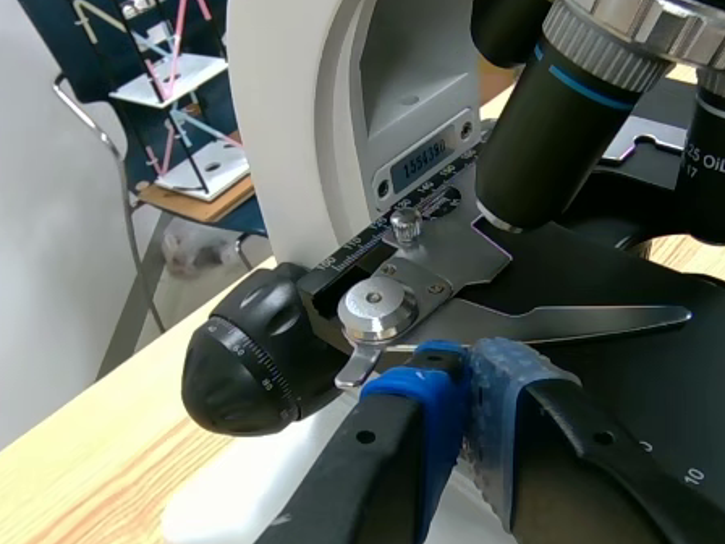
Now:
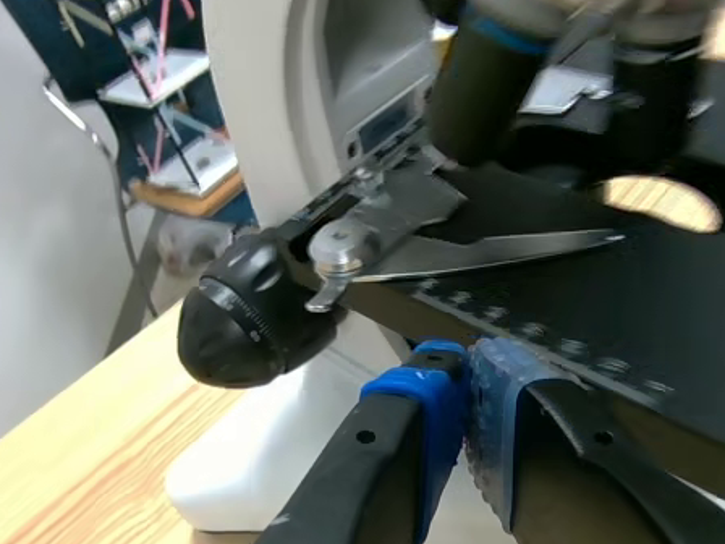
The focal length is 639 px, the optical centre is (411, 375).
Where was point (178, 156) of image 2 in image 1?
[188, 158]
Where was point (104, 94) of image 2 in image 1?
[115, 92]
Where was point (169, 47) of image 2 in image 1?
[183, 49]
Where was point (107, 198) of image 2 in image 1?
[114, 197]
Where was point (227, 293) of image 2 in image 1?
[238, 336]
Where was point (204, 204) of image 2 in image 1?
[211, 208]
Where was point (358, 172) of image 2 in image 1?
[392, 219]
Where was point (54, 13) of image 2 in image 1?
[67, 8]
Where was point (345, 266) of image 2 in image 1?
[378, 334]
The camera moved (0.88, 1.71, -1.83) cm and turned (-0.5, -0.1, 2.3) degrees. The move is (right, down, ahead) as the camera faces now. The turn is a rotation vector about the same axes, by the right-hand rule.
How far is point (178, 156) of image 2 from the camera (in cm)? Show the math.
Match in image 1: (188, 158)
Lens distortion: small
Without the rotation = (188, 158) rotated by (0.5, 0.1, -2.3) degrees = (180, 161)
Parallax in y = 161 - 156 = 5 px, too small to triangulate
Depth by eye: about 115.4 cm
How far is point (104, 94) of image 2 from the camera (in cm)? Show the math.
Match in image 1: (115, 92)
Lens distortion: small
Without the rotation = (115, 92) rotated by (0.5, 0.1, -2.3) degrees = (104, 98)
Parallax in y = 98 - 94 = 4 px, too small to triangulate
Depth by eye: about 107.3 cm
